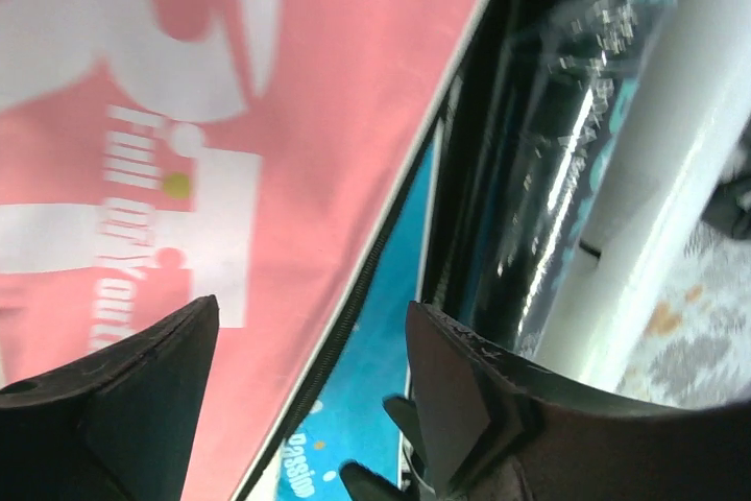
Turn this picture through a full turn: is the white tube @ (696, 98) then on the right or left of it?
right
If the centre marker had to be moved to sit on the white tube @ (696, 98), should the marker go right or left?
right
